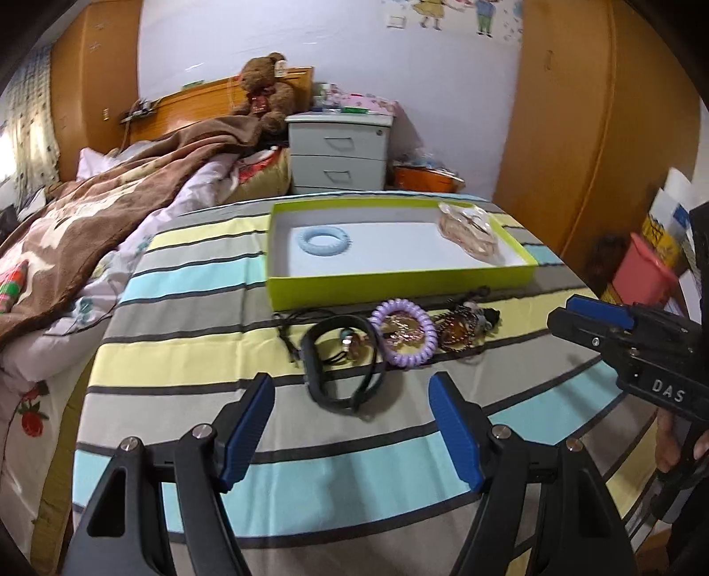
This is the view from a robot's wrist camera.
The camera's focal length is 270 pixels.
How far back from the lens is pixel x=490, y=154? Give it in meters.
1.176 m

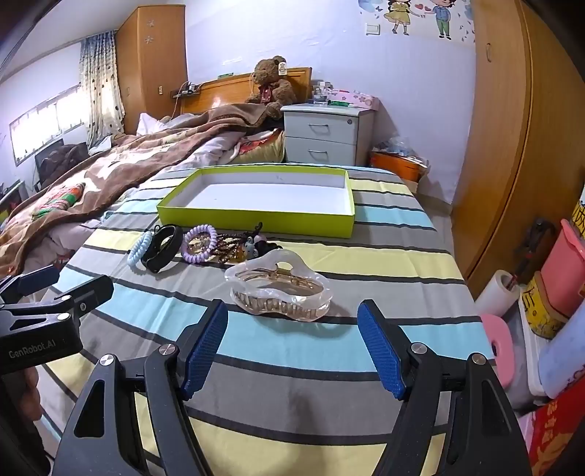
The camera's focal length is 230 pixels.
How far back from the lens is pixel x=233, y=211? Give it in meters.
0.267 m

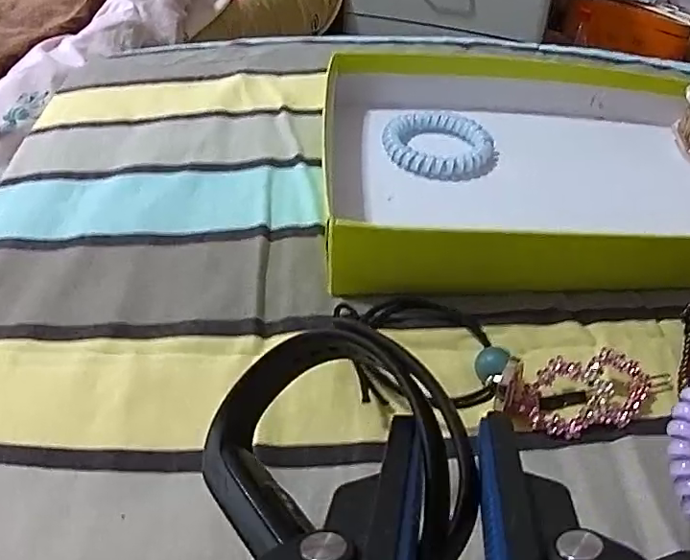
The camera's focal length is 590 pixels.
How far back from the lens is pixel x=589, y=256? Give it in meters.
0.205 m

